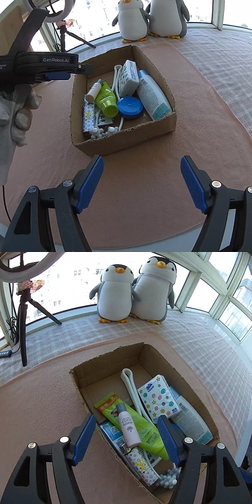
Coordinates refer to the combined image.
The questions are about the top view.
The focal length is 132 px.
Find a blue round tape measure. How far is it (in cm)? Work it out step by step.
Position in the image: (130, 107)
Edge pixels: (118, 110), (142, 104)
Apparent size = √((142 - 118)² + (110 - 104)²) = 25 px
Real size ≈ 4.7 cm
Depth = focal length · real size / apparent size = 132 · 4.7 / 25 = 24.8 cm
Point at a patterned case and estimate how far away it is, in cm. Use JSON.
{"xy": [89, 117], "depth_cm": 22.9}
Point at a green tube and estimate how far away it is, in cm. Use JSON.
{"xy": [106, 100], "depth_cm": 22.7}
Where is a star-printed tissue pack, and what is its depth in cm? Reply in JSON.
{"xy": [129, 76], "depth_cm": 24.0}
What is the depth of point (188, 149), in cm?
20.8
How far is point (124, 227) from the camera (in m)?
0.151
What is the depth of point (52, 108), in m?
0.321
